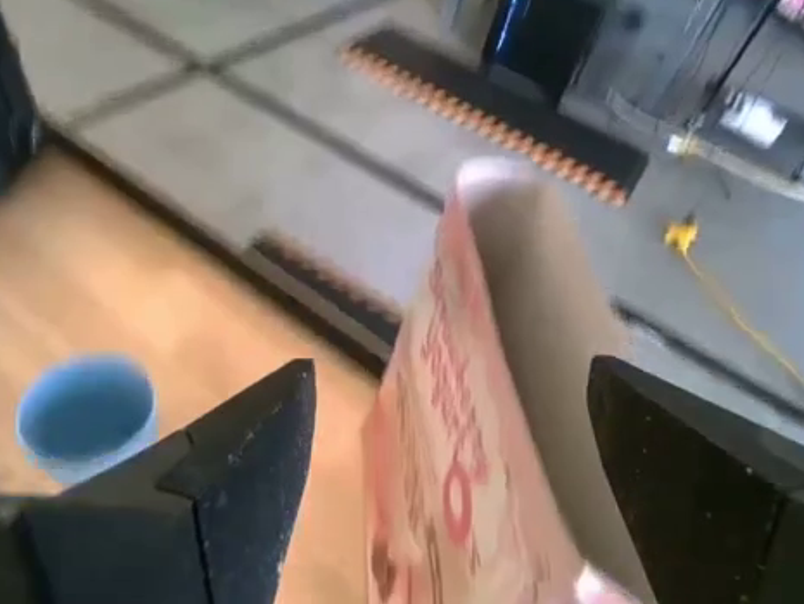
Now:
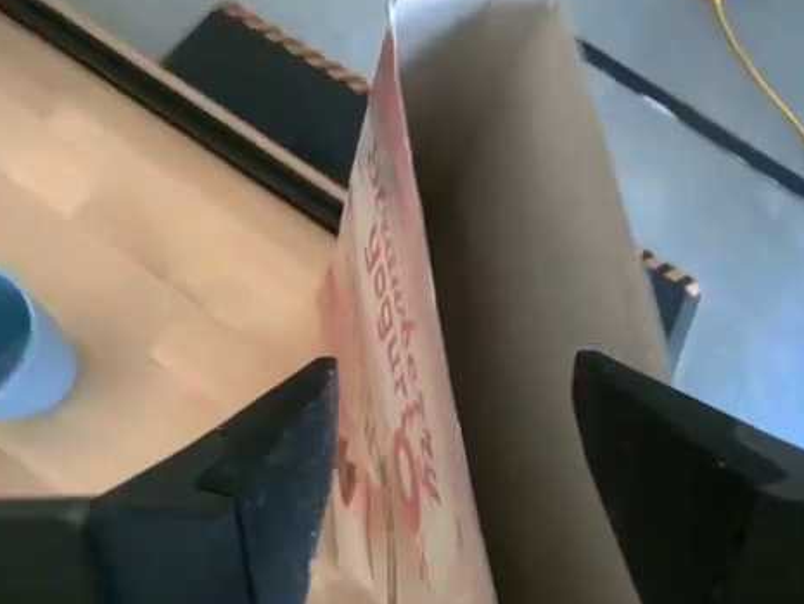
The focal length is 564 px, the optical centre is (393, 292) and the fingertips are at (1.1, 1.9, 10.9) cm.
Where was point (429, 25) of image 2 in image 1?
[478, 194]
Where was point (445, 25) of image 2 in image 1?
[486, 196]
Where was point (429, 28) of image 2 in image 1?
[477, 200]
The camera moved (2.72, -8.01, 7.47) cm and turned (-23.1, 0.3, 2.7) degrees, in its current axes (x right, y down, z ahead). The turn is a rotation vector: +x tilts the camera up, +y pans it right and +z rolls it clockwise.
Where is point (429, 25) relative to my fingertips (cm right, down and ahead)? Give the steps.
In image 1: (478, 194)
Lens distortion: small
Without the rotation = (478, 194) rotated by (23.1, -0.3, -2.7) degrees = (478, -78)
Disparity in y = -78 - 25 = -103 px
Pixels from centre = -78 - 292 = -370 px
Depth = (focal length * move down - pixels from centre * move ahead) / disparity = (564 * (-8.01) - (-370) * 7.47) / (-103) = (-4517.64 - (-2763.9)) / (-103) = -1753.74 / (-103) = 17.0 cm
Right of the camera = (x - centre x) * depth / focal length = (429 - 393) * 17.0 / 564 = 1.1 cm
Down from the camera = (y - centre y) * depth / focal length = (25 - 292) * 17.0 / 564 = -8.0 cm
From the fingertips = (right, down, depth) - fingertips = (1.1, -8.0, 17.0) - (1.1, 1.9, 10.9) = (0.0, -9.9, 6.1) cm
Would the fingertips close on that exact spot? no
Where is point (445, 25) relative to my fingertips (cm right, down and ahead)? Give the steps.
In image 1: (486, 196)
Lens distortion: small
Without the rotation = (486, 196) rotated by (23.1, -0.3, -2.7) degrees = (487, -76)
Disparity in y = -76 - 25 = -101 px
Pixels from centre = -76 - 292 = -368 px
Depth = (focal length * move down - pixels from centre * move ahead) / disparity = (564 * (-8.01) - (-368) * 7.47) / (-101) = (-4517.64 - (-2748.96)) / (-101) = -1768.68 / (-101) = 17.5 cm
Right of the camera = (x - centre x) * depth / focal length = (445 - 393) * 17.5 / 564 = 1.6 cm
Down from the camera = (y - centre y) * depth / focal length = (25 - 292) * 17.5 / 564 = -8.3 cm
From the fingertips = (right, down, depth) - fingertips = (1.6, -8.3, 17.5) - (1.1, 1.9, 10.9) = (0.5, -10.2, 6.6) cm
Would the fingertips close on that exact spot? no
